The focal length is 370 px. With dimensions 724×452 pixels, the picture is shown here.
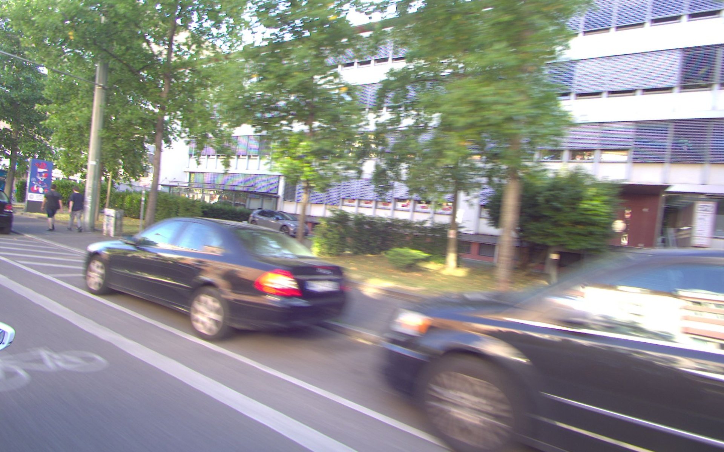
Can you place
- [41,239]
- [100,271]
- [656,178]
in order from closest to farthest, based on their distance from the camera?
[100,271]
[41,239]
[656,178]

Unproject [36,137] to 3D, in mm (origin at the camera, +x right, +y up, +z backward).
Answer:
(-21569, 6241, -24511)

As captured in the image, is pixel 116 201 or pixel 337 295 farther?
pixel 116 201

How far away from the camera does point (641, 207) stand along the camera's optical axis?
18473 millimetres

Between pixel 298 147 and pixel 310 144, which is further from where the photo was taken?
pixel 310 144

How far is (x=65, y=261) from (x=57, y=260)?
0.14 meters

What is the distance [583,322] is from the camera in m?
2.36

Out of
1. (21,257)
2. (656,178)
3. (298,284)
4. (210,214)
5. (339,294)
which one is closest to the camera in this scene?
(298,284)

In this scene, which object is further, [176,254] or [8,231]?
[8,231]

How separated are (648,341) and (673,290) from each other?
345mm

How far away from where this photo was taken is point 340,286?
4960 mm

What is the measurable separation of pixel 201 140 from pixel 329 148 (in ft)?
23.5

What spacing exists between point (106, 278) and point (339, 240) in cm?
938

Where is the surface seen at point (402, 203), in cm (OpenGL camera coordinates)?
(262, 210, -2528)

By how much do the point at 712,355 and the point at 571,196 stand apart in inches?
448

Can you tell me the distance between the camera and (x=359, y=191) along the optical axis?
1052 inches

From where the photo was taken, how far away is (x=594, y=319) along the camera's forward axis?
7.66 ft

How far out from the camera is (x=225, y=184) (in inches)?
1355

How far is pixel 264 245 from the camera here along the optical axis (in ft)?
16.4

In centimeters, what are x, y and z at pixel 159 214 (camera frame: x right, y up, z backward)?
(-1063, 110, -1937)

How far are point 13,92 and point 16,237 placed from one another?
16327 mm

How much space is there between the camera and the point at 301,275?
4488mm

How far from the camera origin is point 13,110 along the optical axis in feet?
77.2
